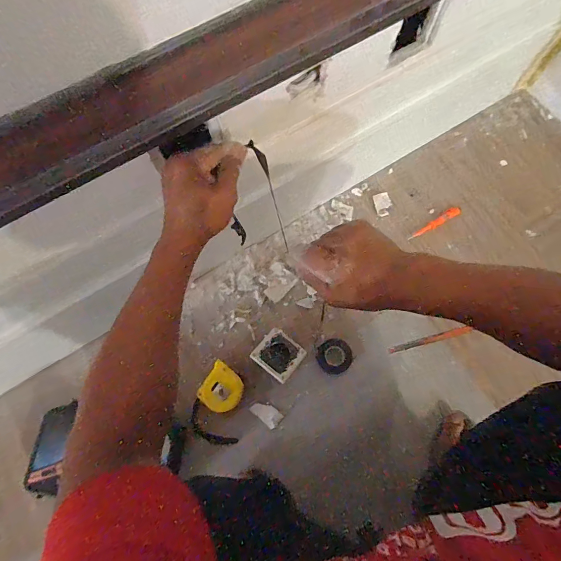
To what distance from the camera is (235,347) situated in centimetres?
72.5

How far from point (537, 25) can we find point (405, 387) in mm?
768

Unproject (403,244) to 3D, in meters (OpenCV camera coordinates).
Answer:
(0.262, -0.076, 0.780)

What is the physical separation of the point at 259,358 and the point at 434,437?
13.77 inches

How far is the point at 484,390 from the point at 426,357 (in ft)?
0.400

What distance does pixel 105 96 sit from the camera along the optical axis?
0.439 m

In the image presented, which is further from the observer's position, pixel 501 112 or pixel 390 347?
pixel 501 112

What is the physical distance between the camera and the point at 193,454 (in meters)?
0.632

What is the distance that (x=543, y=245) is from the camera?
77.7cm

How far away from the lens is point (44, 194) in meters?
0.421

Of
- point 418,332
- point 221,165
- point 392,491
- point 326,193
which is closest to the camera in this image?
point 221,165

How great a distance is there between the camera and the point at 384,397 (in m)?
0.696

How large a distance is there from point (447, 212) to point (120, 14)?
26.08 inches

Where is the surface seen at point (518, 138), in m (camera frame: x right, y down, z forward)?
(0.541, -0.323, 0.834)

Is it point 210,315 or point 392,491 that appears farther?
point 210,315

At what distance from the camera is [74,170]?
0.439 metres

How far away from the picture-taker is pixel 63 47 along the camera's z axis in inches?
15.44

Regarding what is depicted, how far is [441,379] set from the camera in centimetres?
71.0

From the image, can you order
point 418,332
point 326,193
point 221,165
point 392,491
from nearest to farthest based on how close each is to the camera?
point 221,165 → point 392,491 → point 418,332 → point 326,193

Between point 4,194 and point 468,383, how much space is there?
0.782 meters

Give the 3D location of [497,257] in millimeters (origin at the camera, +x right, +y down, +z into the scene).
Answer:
(450, -48, 762)

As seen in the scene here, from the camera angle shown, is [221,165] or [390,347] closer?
[221,165]

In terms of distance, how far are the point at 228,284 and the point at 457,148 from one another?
0.606 m
